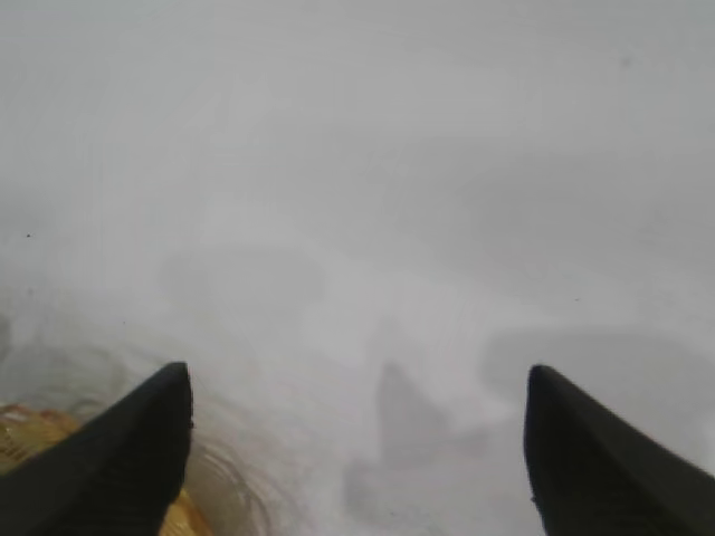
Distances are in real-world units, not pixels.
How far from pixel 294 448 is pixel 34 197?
243mm

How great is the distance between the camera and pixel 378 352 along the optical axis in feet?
0.823

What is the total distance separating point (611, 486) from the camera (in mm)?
78

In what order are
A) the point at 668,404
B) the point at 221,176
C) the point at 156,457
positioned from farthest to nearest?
the point at 221,176 > the point at 668,404 > the point at 156,457

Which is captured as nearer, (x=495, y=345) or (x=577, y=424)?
(x=577, y=424)

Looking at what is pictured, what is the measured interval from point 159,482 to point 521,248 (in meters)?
0.184

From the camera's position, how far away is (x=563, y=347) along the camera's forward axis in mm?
224

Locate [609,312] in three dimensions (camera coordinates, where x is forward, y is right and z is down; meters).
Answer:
(0.223, 0.096, 0.022)

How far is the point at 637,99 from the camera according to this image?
24.6 cm

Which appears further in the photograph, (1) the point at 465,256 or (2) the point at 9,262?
(2) the point at 9,262

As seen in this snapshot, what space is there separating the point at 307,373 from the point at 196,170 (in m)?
0.139

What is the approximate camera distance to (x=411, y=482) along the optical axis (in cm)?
22.9

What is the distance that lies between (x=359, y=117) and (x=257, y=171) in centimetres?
6.2

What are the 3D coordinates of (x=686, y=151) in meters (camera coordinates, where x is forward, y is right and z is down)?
(0.232, 0.130, -0.042)

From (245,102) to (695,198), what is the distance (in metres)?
0.231

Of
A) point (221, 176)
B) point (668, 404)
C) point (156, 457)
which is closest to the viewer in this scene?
point (156, 457)

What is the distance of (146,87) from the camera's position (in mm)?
362

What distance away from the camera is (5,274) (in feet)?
1.149

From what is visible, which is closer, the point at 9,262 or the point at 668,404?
the point at 668,404

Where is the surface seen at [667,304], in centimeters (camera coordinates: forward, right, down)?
(21.6, 11.5, 1.8)

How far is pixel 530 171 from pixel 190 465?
7.66 inches

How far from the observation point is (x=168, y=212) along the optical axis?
322 mm

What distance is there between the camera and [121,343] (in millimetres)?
304
